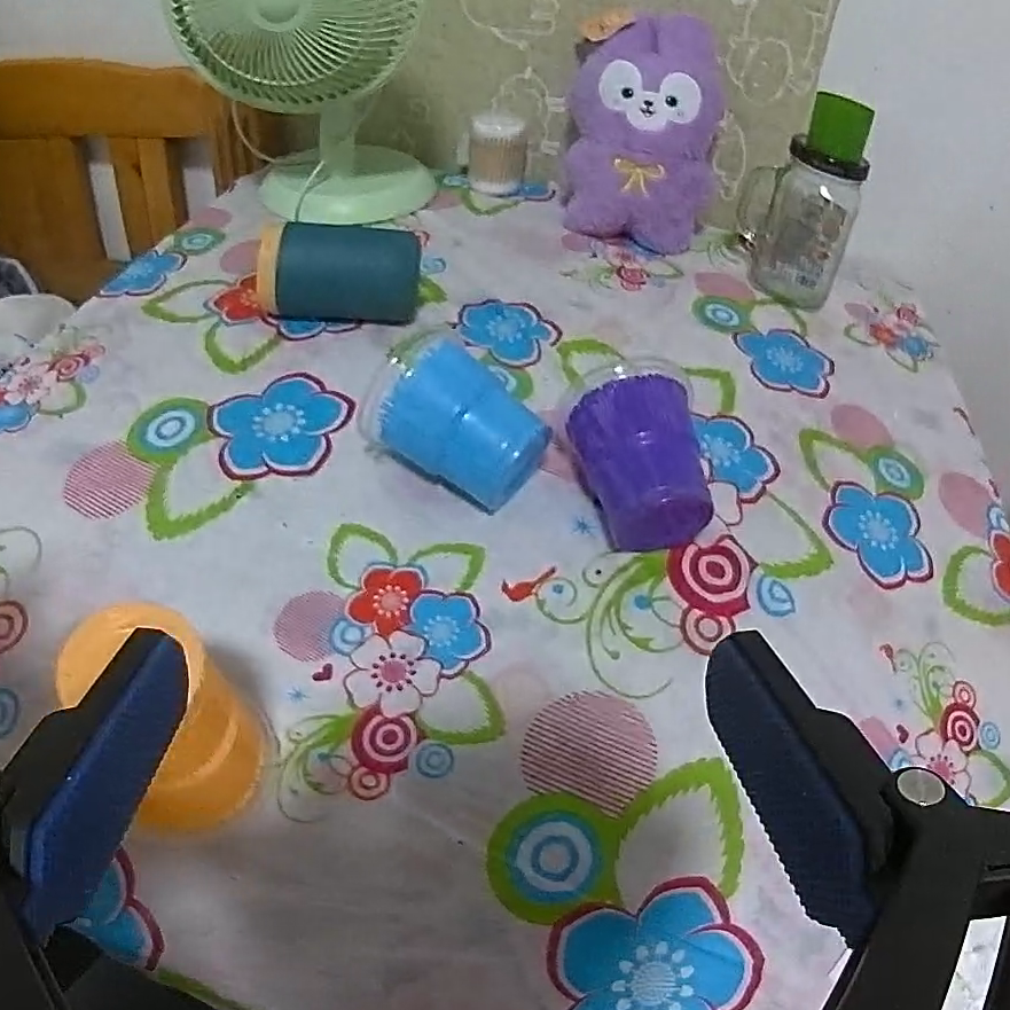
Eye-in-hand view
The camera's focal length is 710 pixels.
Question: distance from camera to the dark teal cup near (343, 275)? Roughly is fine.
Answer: 47 cm

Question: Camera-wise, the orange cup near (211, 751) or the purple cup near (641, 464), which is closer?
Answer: the orange cup

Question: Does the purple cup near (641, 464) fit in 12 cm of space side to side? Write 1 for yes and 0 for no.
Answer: 1

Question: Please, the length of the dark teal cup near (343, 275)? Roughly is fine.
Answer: 11 cm

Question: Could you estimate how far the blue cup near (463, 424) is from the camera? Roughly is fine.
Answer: 34 cm

